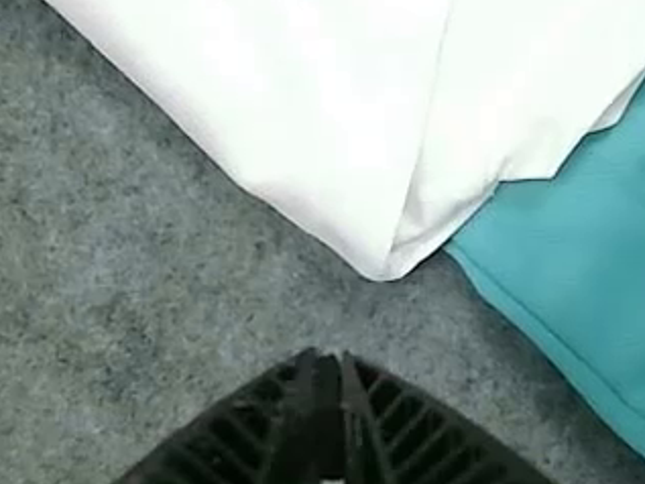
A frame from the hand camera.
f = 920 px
What's the depth to the spot at pixel (210, 5)? Give it in cm.
=> 21.8 cm
Give an estimate of the distance between the spot at pixel (436, 367) and the spot at pixel (562, 440). Give it in cm.
=> 4.7 cm
Camera-to-spot at pixel (94, 228) range? Give it in cm.
=> 23.3 cm
Estimate how far from the lens the spot at pixel (310, 19) is. Give it in cm.
=> 22.0 cm
Please determine how far apart the spot at pixel (310, 19) and the spot at pixel (210, 5) are. Give it in cm.
=> 2.3 cm
How long would a straight line from the spot at pixel (532, 186) to the spot at pixel (558, 363) be? Give it in cm.
=> 4.7 cm
Find the depth of the spot at pixel (562, 440). Give it in cm.
=> 26.7 cm
